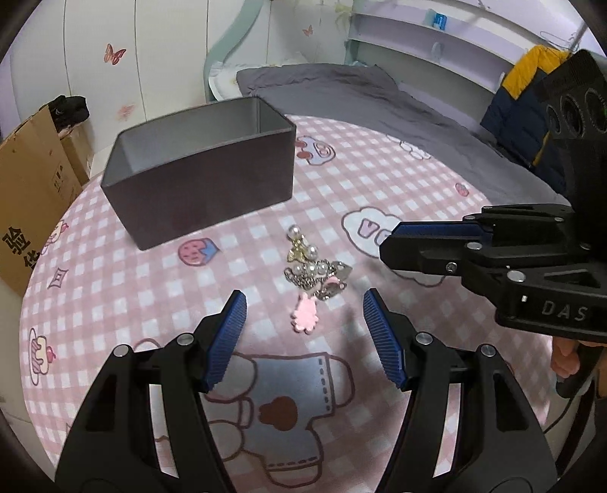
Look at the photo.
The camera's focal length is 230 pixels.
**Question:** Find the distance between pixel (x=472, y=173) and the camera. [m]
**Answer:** Seen from the camera, pixel (x=472, y=173) lies at a depth of 0.645m.

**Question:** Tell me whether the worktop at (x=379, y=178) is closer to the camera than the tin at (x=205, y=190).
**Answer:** No.

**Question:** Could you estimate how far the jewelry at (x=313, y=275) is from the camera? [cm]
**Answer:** The range from the camera to the jewelry at (x=313, y=275) is 15.5cm.

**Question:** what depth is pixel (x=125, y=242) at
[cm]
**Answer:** The depth of pixel (x=125, y=242) is 15.5cm.

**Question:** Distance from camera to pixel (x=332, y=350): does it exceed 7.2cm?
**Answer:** Yes.

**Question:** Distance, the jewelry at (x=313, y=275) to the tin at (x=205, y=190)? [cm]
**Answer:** Taking depth into account, the jewelry at (x=313, y=275) and the tin at (x=205, y=190) are 9.4cm apart.

